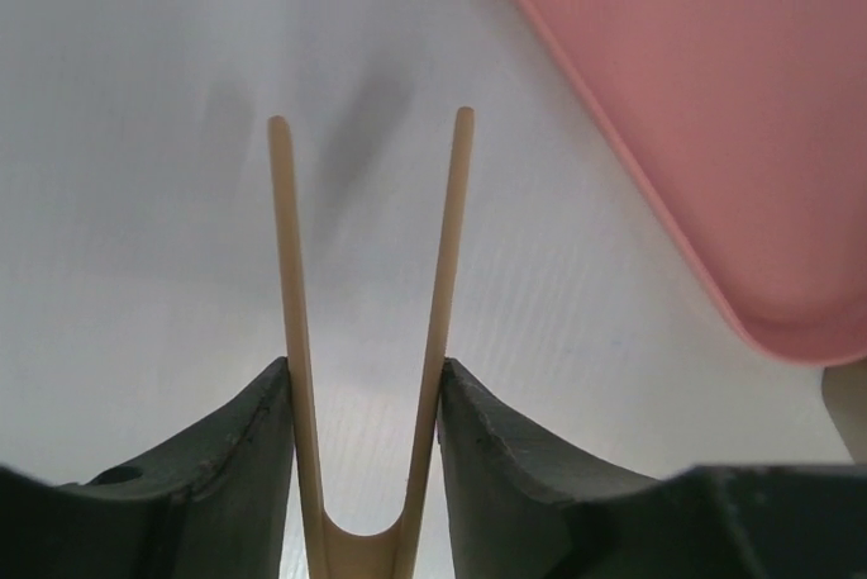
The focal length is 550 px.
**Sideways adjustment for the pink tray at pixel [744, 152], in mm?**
Centering the tool tip on the pink tray at pixel [744, 152] calls for a sideways translation of 115 millimetres right.

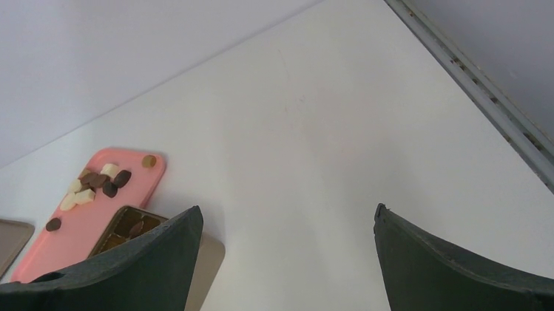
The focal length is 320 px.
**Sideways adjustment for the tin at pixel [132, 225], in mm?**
Centering the tool tip on the tin at pixel [132, 225] calls for a sideways translation of 244 millimetres left.

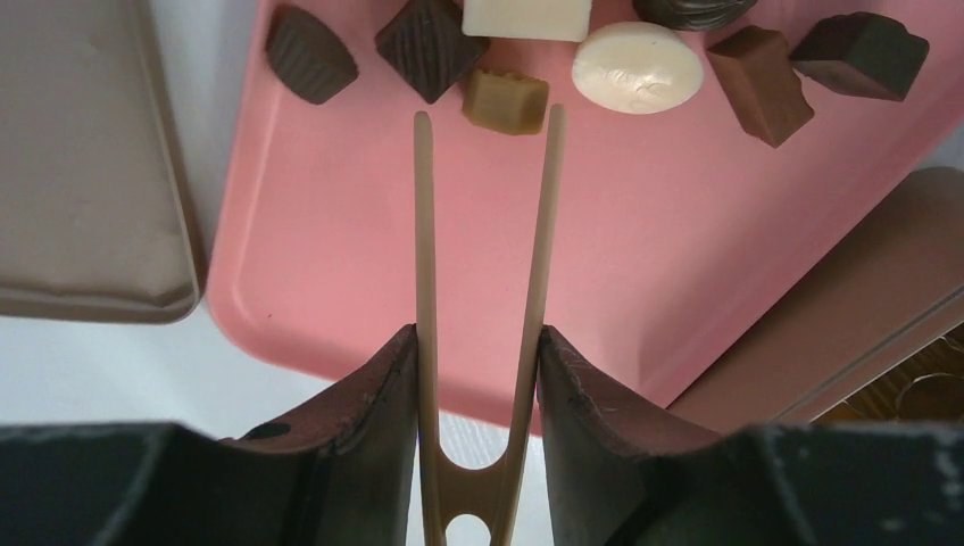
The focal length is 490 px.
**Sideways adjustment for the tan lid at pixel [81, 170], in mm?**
Centering the tool tip on the tan lid at pixel [81, 170] calls for a sideways translation of 146 millimetres left.

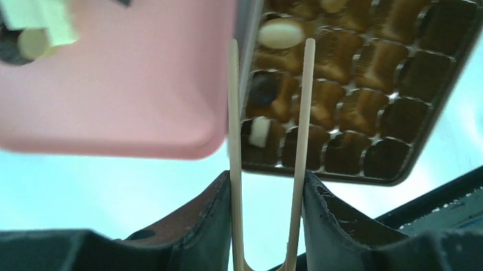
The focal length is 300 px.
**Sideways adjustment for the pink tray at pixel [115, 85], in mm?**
Centering the tool tip on the pink tray at pixel [115, 85] calls for a sideways translation of 138 millimetres left.

